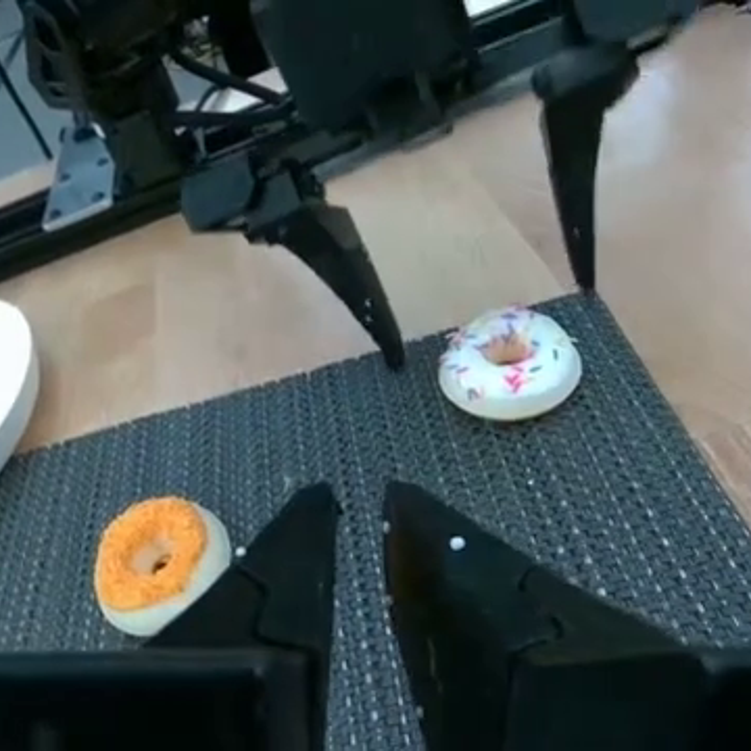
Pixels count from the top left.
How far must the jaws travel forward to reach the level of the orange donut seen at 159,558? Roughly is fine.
0.11 meters
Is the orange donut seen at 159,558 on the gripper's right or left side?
Left
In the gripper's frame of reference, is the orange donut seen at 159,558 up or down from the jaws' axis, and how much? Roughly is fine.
Down 0.08 meters
